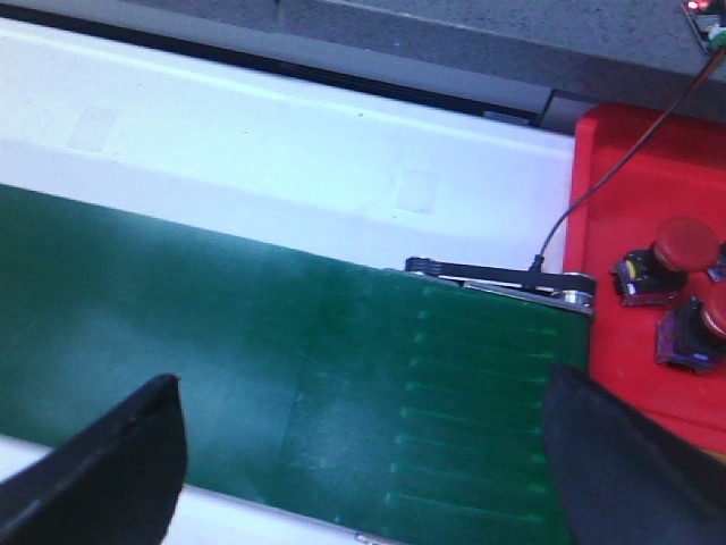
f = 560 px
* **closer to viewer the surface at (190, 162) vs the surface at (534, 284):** The surface at (534, 284)
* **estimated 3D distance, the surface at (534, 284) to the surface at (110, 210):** 0.27 meters
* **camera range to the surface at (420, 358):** 0.32 meters
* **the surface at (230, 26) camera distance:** 0.48 meters
